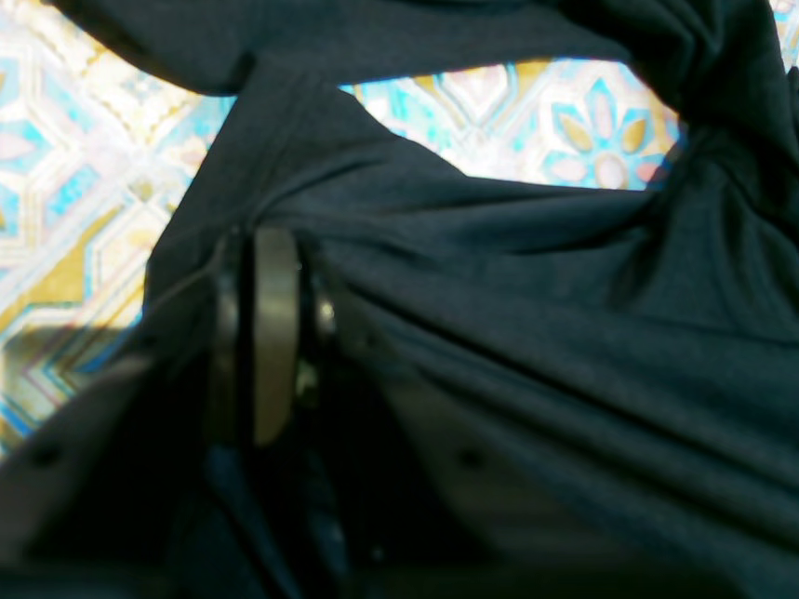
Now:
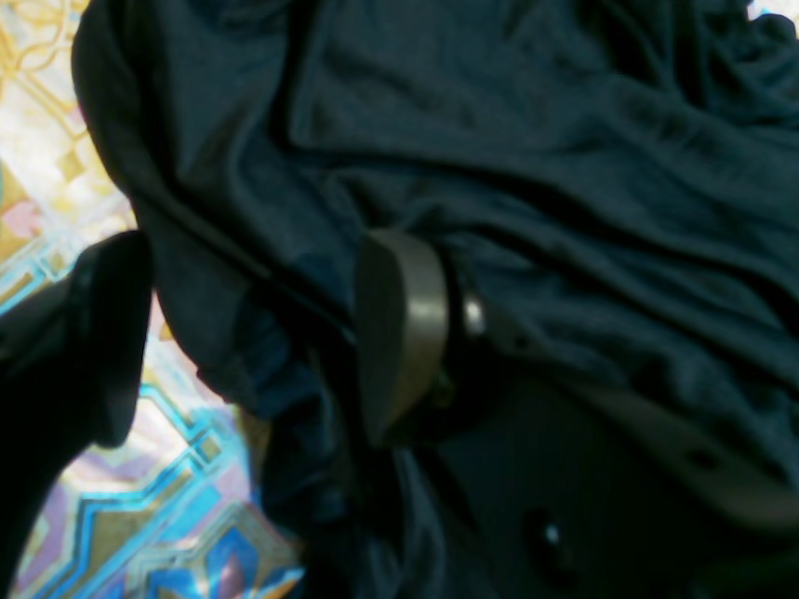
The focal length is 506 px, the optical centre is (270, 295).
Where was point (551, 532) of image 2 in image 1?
on the gripper
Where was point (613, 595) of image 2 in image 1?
on the gripper
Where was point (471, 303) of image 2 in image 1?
on the gripper
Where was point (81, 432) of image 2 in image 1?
on the gripper
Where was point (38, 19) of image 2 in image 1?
out of view
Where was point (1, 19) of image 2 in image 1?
out of view
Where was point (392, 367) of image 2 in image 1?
on the gripper
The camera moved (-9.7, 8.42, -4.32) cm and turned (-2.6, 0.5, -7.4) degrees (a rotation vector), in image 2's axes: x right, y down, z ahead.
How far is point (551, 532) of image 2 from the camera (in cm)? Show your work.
In image 1: it moves with the camera, so can't triangulate
Estimated depth ~ 6.9 cm
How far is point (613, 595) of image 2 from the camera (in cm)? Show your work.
In image 1: it moves with the camera, so can't triangulate
Estimated depth ~ 5.9 cm
